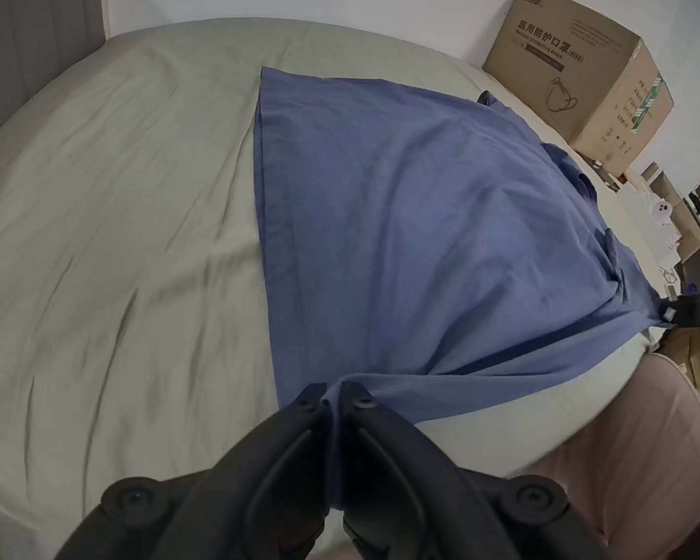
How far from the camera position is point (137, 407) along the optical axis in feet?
0.364

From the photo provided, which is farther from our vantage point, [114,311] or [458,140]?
[458,140]

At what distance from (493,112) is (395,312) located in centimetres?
45.9

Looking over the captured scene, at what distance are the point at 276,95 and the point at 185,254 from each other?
0.790 feet

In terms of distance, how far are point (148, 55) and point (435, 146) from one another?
579mm

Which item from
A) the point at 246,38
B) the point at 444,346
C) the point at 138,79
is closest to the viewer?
the point at 444,346

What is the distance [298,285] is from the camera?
0.169 metres

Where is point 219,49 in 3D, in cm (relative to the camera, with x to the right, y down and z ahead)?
(-24.6, -44.8, 37.9)

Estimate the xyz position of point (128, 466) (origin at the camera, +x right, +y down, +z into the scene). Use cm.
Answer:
(-11.3, 10.0, 9.4)

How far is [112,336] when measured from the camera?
0.405 ft

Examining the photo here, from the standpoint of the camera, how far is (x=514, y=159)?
32.8 centimetres

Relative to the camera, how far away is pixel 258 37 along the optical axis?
1.495 feet

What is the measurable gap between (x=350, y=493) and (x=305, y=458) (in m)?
0.030

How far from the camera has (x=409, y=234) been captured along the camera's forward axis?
8.36 inches

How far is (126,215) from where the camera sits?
0.162 m

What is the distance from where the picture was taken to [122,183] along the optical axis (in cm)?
17.5

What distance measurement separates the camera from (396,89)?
357 mm

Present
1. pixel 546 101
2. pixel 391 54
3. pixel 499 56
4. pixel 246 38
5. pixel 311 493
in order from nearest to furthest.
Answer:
1. pixel 311 493
2. pixel 246 38
3. pixel 391 54
4. pixel 546 101
5. pixel 499 56

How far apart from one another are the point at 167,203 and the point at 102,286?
0.079m

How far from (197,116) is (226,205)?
151 mm

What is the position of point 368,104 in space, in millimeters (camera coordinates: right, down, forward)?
(27, -224, 314)

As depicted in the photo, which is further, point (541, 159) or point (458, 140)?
point (541, 159)

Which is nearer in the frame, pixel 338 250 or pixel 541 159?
pixel 338 250
